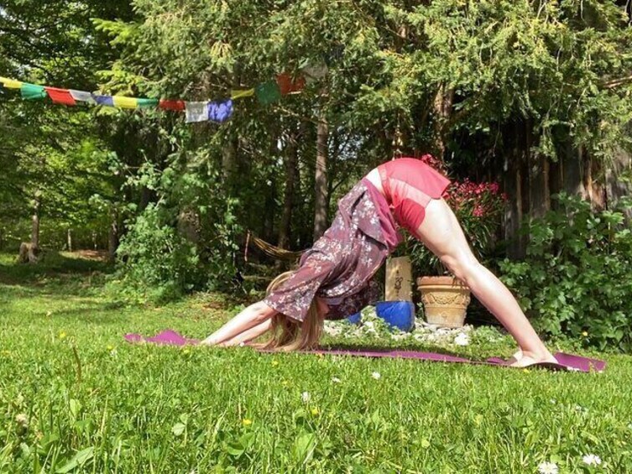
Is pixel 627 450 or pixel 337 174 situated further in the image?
pixel 337 174

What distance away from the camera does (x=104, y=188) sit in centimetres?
1691

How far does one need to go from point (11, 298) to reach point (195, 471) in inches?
311

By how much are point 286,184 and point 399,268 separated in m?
5.36

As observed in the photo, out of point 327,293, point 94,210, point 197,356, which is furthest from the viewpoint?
point 94,210

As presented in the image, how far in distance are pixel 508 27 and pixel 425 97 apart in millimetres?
2118

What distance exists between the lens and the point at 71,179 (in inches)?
612

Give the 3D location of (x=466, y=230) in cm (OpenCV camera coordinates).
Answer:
(162, -7, 637)

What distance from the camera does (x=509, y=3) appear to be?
4618 mm

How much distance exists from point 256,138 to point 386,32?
330cm

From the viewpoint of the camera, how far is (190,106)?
7.11m

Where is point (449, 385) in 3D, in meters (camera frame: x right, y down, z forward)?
(0.54, 0.60, 2.40)

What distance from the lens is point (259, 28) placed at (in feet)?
19.1

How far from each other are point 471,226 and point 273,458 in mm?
5507

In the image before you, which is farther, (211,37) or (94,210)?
(94,210)

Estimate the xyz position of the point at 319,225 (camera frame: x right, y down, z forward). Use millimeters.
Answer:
(57, -204, 10184)

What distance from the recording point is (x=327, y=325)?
20.0ft

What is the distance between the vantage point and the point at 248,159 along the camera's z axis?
1060cm

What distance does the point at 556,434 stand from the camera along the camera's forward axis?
1.61 meters

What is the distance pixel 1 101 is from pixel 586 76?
38.4 ft

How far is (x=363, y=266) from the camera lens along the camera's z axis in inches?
134

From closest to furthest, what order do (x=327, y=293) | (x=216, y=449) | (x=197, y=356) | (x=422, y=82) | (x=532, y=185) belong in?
1. (x=216, y=449)
2. (x=197, y=356)
3. (x=327, y=293)
4. (x=422, y=82)
5. (x=532, y=185)

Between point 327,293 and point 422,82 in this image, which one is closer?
point 327,293
